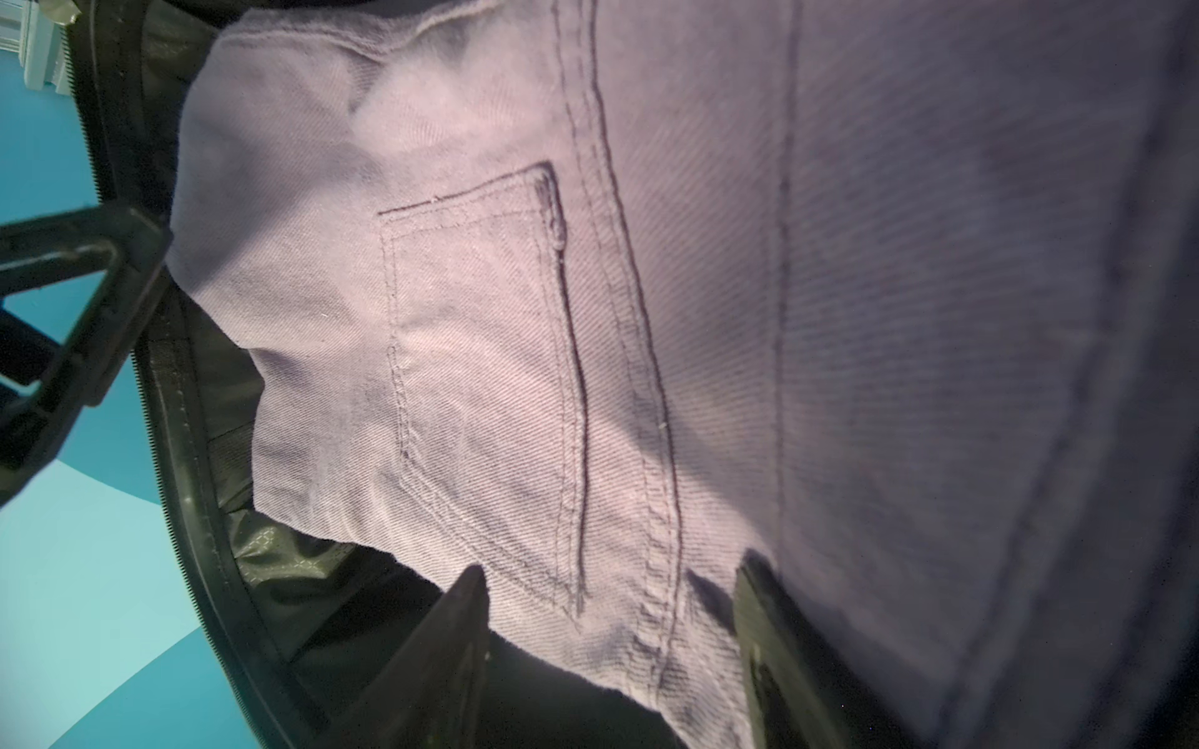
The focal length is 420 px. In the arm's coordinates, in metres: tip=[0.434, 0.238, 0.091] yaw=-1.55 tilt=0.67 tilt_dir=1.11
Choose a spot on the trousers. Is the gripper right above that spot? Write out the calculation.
Trousers: pixel (648, 325)
Spot straight below the gripper: (642, 543)
Gap right in the image: about 0.002 m
Gap up in the image: about 0.056 m
Image right, in the arm's axes = (cos(yaw), sin(yaw)) = (cos(-1.55), sin(-1.55)) = (0.021, -1.000)
Image up, in the arm's axes = (-sin(yaw), cos(yaw)) = (1.000, 0.021)
Move = gap right * image right + gap up * image up = 0.002 * (0.021, -1.000) + 0.056 * (1.000, 0.021) = (0.056, -0.001) m
New position = tip + move = (0.434, 0.238) + (0.056, -0.001) = (0.490, 0.237) m
Length of the move = sqrt(0.056^2 + (-0.001)^2) = 0.056 m
Lined up (within 0.02 m)? 0.056 >= 0.02, so no
